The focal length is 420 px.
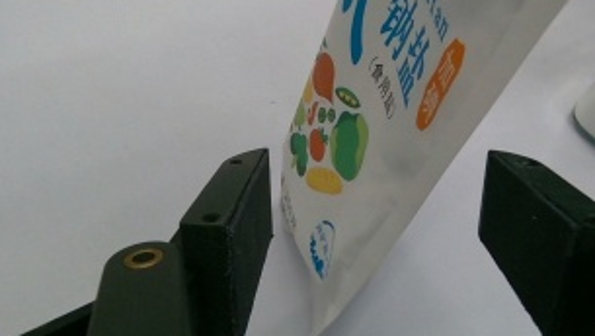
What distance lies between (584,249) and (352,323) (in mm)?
104

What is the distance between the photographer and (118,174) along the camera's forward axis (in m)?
0.186

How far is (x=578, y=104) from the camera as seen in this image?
237mm

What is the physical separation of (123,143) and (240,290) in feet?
0.449

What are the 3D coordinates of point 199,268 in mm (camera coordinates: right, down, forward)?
(-17, 18, 77)

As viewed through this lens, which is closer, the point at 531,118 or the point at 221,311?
the point at 221,311

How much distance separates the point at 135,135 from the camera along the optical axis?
0.199 meters

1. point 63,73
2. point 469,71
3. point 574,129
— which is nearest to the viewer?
point 469,71

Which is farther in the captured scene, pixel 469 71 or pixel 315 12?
pixel 315 12

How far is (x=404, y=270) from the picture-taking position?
0.174 meters

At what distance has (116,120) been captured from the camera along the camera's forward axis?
0.203 meters

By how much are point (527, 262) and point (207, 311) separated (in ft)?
0.212

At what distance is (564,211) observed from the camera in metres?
0.073

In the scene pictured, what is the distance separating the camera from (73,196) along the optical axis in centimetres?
17.8

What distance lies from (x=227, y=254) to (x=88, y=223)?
118 mm

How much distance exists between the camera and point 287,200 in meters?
0.162

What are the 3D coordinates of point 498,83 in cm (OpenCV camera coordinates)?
(3.1, -1.3, 6.3)

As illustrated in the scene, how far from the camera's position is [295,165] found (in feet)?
0.487

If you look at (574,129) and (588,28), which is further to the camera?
(588,28)

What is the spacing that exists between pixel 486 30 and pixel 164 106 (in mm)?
174

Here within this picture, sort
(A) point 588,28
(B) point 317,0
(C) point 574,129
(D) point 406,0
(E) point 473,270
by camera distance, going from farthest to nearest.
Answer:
(A) point 588,28 → (B) point 317,0 → (C) point 574,129 → (E) point 473,270 → (D) point 406,0

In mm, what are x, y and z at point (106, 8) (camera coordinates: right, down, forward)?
(-106, -89, 247)

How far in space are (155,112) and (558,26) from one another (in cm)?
28.8
